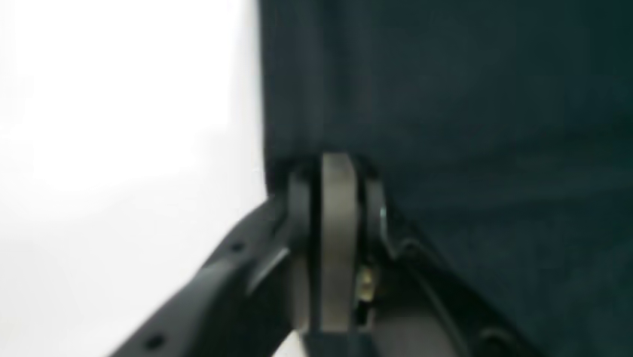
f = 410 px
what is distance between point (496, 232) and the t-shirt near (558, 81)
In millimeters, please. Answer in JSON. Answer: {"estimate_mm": 50}
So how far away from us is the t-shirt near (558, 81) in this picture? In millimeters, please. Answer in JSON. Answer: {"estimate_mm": 127}
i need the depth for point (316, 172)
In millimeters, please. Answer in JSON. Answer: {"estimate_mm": 100}
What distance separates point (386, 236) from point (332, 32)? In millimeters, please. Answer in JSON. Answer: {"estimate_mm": 63}
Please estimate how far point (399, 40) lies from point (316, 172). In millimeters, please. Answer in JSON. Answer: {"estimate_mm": 52}
